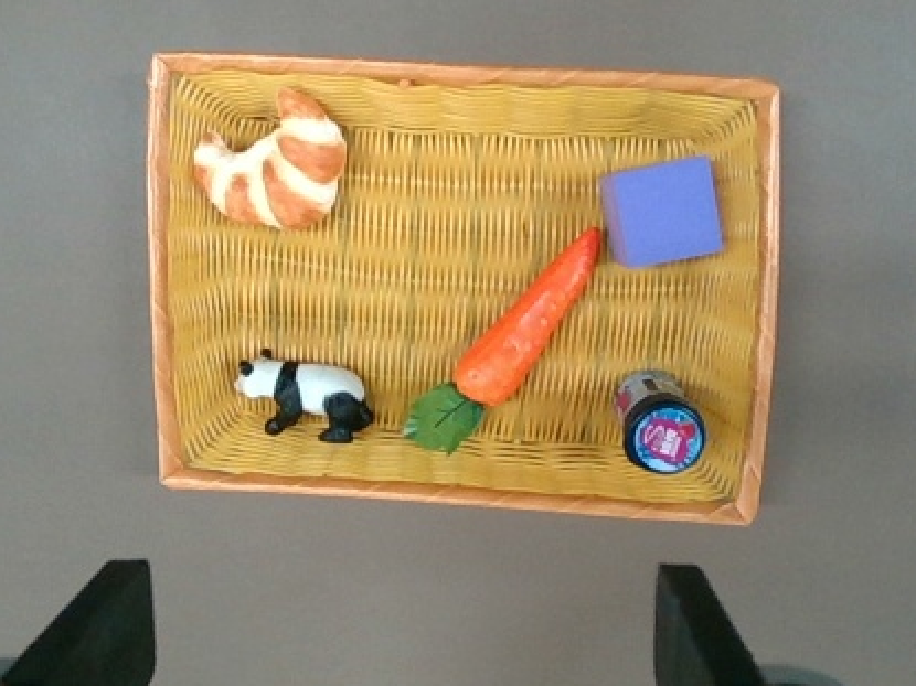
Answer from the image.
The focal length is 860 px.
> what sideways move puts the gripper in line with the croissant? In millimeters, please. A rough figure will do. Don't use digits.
left by one hundred four millimetres
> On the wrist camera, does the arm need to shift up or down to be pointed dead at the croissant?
up
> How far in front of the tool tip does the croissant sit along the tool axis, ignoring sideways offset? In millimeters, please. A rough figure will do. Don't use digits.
four hundred millimetres
